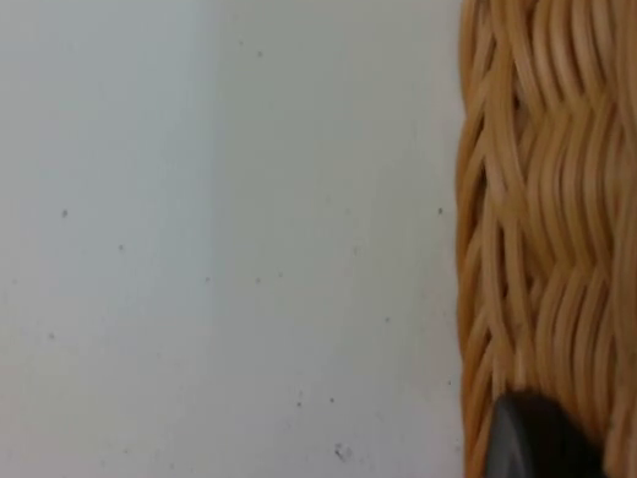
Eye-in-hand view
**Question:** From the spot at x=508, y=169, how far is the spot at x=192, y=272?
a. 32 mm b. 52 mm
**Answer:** b.

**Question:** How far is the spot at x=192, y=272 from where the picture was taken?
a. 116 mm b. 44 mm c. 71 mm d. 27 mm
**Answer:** a.

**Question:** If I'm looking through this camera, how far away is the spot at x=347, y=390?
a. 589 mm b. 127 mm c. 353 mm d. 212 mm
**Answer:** b.

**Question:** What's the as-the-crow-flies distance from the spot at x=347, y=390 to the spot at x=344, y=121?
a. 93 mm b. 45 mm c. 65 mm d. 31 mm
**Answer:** b.

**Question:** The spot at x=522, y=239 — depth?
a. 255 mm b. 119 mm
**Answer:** b.

